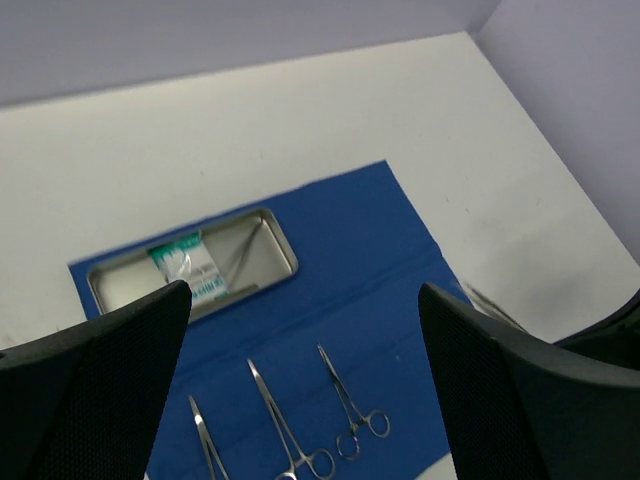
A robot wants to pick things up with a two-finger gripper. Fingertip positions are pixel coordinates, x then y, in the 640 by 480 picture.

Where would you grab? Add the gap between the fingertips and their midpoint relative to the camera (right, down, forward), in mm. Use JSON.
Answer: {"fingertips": [[179, 303], [227, 256]], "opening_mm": 73, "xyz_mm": [-123, 39, 423]}

